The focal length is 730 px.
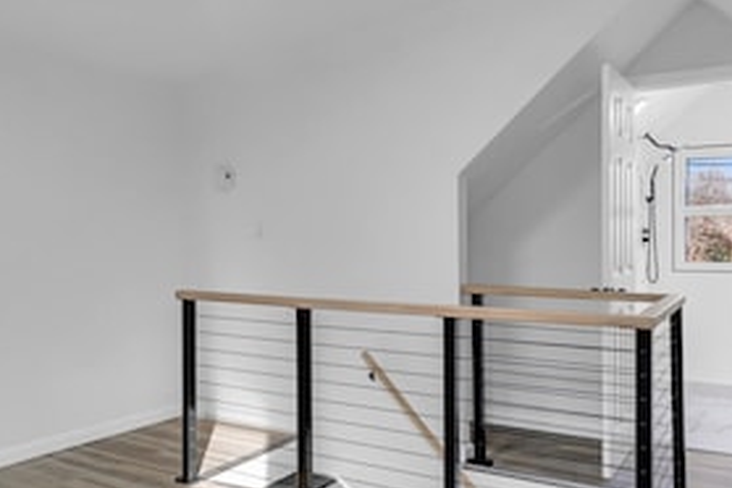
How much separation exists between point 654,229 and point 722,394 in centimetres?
133

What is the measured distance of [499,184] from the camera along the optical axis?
4.39 meters

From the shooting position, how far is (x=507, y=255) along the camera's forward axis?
4.46 metres

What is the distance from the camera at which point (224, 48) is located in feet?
12.6

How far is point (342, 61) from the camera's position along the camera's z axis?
378cm

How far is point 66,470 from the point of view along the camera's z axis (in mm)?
3418

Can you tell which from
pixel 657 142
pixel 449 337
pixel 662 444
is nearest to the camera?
pixel 449 337

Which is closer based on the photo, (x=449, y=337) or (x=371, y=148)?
(x=449, y=337)

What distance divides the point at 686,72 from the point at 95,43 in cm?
302

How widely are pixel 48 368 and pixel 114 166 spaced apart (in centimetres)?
117

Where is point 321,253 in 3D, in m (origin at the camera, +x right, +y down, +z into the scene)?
(-0.25, 0.05, 3.88)

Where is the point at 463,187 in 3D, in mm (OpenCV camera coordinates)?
(454, -275, 3522)

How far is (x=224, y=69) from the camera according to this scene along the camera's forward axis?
4144 mm

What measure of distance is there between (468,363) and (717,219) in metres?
2.90

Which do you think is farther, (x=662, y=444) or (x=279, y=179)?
(x=279, y=179)

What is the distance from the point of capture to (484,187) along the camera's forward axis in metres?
4.26

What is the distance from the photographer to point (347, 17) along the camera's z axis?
3521mm

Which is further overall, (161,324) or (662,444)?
(161,324)

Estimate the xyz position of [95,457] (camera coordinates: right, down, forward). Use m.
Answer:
(-1.38, 1.08, 3.62)

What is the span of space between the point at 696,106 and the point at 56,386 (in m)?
4.89

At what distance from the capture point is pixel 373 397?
376 cm

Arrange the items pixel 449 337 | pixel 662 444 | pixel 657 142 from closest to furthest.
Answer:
pixel 449 337 < pixel 662 444 < pixel 657 142

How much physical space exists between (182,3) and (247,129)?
97 centimetres
